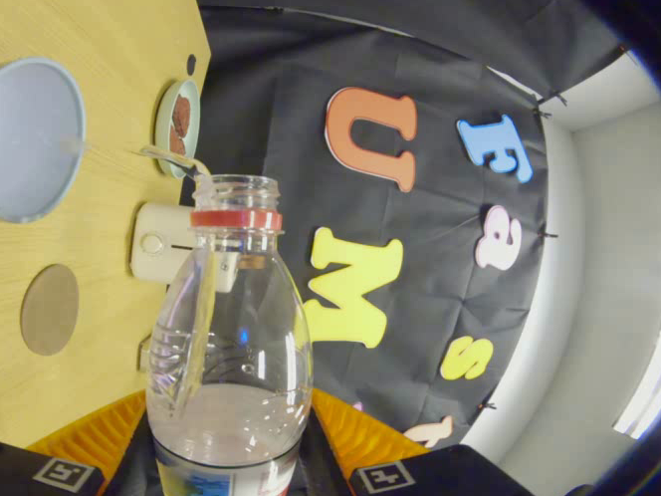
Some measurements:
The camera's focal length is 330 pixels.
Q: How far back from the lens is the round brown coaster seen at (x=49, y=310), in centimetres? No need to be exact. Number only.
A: 25
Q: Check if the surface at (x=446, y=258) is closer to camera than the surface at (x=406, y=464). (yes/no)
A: no
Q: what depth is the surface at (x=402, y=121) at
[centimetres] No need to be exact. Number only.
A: 93
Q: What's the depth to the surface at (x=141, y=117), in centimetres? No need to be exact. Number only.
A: 42
